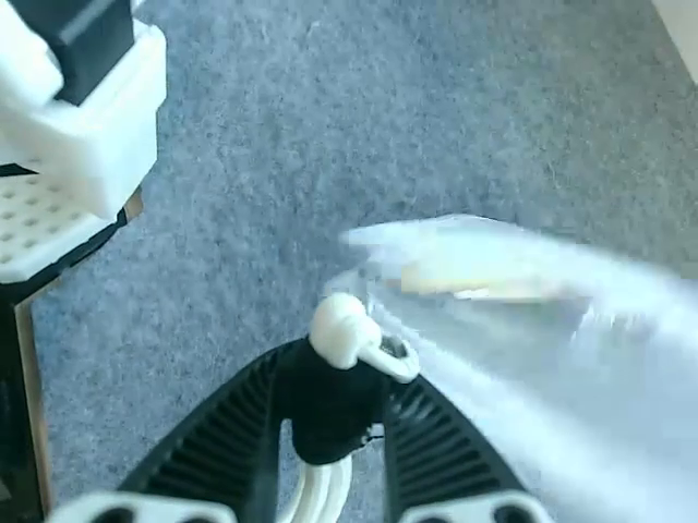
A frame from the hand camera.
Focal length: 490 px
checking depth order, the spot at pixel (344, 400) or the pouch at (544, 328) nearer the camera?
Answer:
spot at pixel (344, 400)
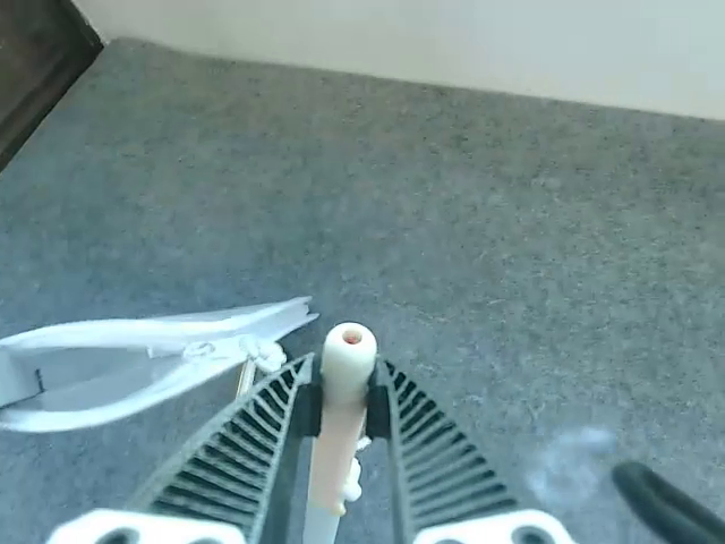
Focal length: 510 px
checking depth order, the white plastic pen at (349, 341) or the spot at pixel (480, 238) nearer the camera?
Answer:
white plastic pen at (349, 341)
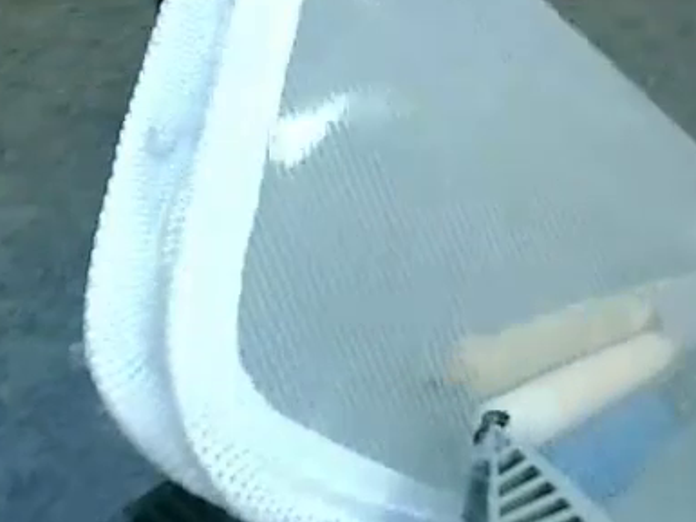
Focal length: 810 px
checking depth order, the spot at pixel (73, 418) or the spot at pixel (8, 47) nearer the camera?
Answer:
spot at pixel (73, 418)
